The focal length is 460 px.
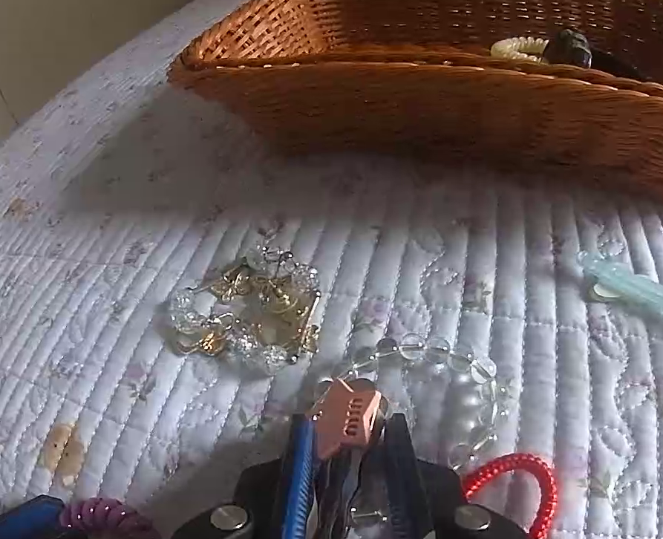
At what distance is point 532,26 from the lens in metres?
0.250

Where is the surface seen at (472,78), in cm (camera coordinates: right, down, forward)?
(4.5, -6.3, 13.6)

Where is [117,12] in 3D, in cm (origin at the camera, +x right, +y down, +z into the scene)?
(-68.3, -84.2, 118.6)

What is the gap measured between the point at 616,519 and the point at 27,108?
1.369 meters

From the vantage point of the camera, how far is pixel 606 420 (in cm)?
10.9

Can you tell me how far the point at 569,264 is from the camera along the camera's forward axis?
0.493 ft

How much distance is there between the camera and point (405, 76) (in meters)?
0.144

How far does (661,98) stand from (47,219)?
12.06 inches

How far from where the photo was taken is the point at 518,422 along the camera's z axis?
11.6 centimetres

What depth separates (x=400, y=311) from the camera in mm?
150

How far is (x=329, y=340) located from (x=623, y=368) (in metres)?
0.096

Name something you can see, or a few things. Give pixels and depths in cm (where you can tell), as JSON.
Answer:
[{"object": "wicker basket", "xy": [501, 122], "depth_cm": 16.0}, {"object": "clear bead bracelet", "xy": [464, 389]}, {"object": "cream hair tie", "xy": [520, 47]}]

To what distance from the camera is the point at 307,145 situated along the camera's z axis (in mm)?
213

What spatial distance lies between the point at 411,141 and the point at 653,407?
14.1cm

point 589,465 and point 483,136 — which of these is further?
point 483,136

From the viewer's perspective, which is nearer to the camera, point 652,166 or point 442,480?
point 442,480

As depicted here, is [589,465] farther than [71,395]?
No

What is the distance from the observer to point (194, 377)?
14.6 cm
